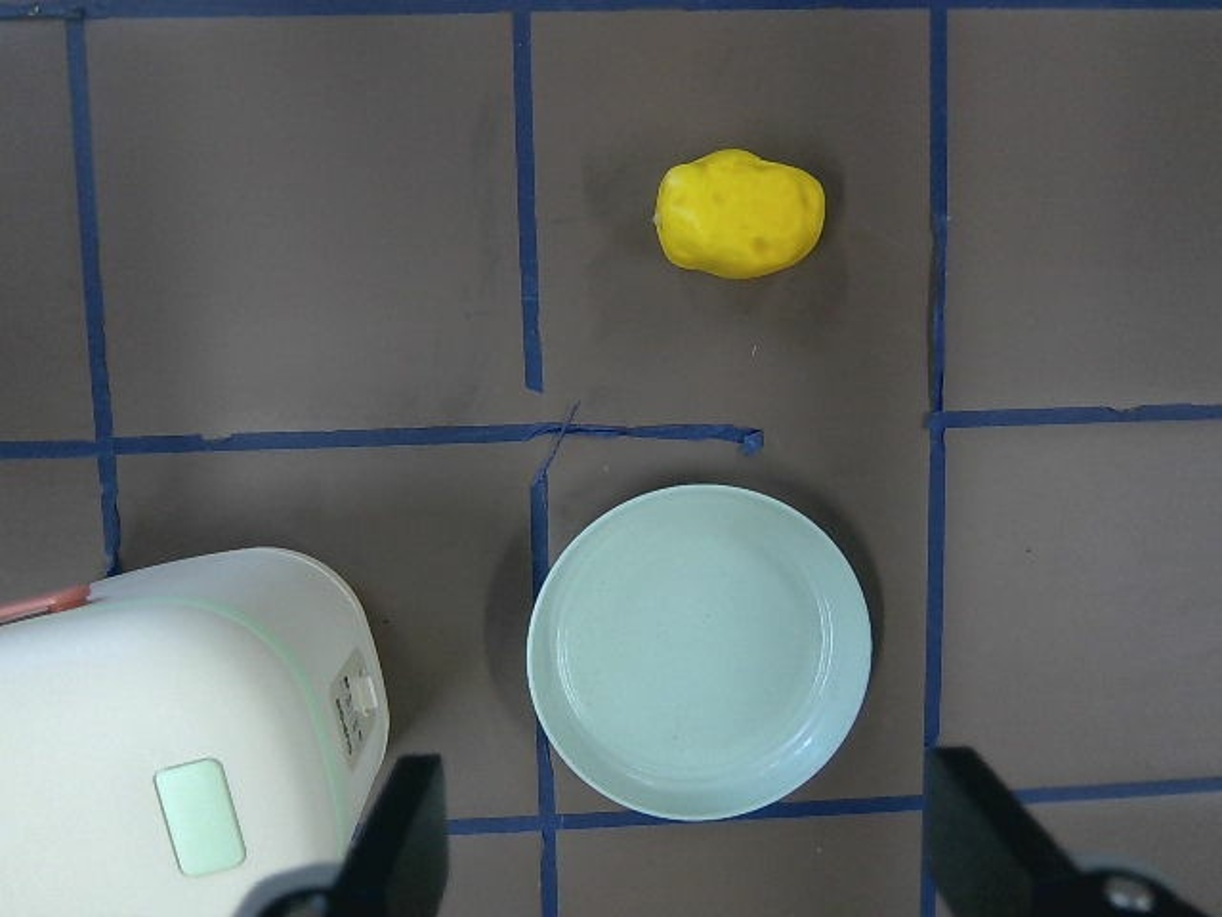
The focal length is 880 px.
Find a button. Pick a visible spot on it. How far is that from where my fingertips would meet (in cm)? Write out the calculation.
Where the fingertips would meet: at (682, 784), depth ≈ 16.0 cm
Button: at (201, 814), depth ≈ 33.9 cm
Forward = object depth − fingertip depth = 33.9 − 16.0 = 17.9 cm
Right of the fingertips ≈ -17.3 cm
Down from the fingertips ≈ 7.9 cm
Distance = √(forward² + right² + down²) = √(17.9² + (-17.3)² + 7.9²) = 26.1 cm
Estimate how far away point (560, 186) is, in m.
0.497
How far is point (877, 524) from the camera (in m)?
0.527
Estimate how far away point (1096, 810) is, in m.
0.554
